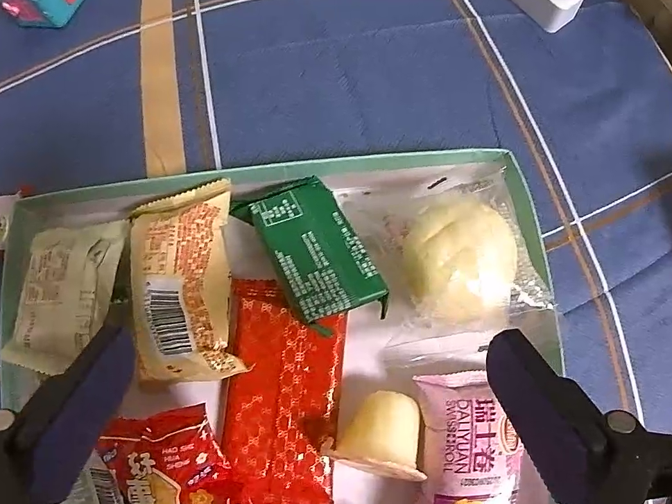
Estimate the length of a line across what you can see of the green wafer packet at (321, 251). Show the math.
Physical size ≈ 4.2 cm
Edges: (278, 279), (354, 231)
Size in the image = √((354 − 278)² + (279 − 231)²) = 90 px
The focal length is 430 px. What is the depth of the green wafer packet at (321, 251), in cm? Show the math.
Distance = focal length × physical size ÷ size in the image = 430 × 4.2 ÷ 90 = 20.1 cm
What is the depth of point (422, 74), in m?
0.263
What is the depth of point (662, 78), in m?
0.260
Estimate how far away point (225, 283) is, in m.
0.207
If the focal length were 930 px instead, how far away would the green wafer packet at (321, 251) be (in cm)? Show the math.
Distance = focal length × physical size ÷ size in the image = 930 × 4.2 ÷ 90 = 43.4 cm
